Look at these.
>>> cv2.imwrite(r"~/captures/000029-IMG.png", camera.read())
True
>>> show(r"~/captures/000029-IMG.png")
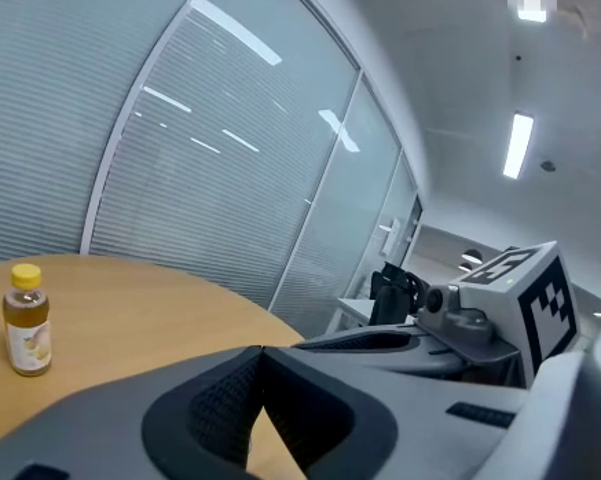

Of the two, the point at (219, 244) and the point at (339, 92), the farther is the point at (339, 92).
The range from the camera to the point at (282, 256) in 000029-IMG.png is 1.285 m.
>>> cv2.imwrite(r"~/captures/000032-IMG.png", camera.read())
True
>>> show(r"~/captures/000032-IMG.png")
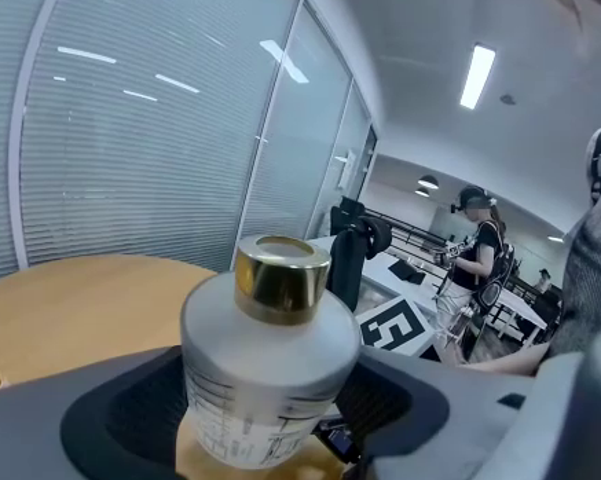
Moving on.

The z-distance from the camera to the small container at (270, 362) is 0.052 m.
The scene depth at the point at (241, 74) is 0.821 m.
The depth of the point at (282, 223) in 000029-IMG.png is 1.194 m.
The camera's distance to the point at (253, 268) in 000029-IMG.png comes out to 1.144 m.
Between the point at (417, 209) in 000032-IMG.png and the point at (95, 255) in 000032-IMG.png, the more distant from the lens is the point at (417, 209) in 000032-IMG.png.
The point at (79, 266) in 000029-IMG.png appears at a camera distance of 0.416 m.
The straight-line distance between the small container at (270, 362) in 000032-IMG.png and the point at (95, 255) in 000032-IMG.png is 0.910 m.
